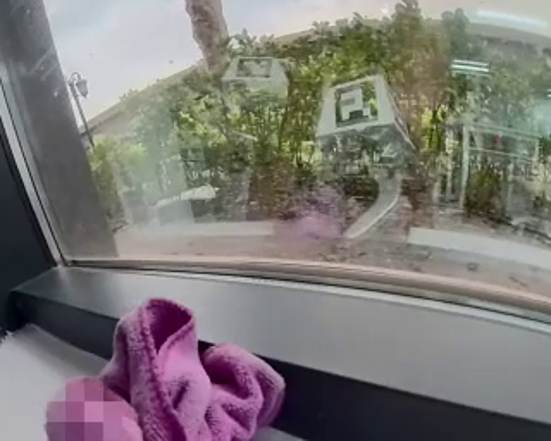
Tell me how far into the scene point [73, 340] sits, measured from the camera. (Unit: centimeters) Approx. 15.2cm
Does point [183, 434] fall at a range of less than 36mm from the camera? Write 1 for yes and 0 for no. 0
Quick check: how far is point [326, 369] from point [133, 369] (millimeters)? Approx. 67mm
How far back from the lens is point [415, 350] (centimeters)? Approx. 8.9cm
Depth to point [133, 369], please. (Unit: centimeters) Approx. 6.3cm
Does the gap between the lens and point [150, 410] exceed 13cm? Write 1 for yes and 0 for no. 0
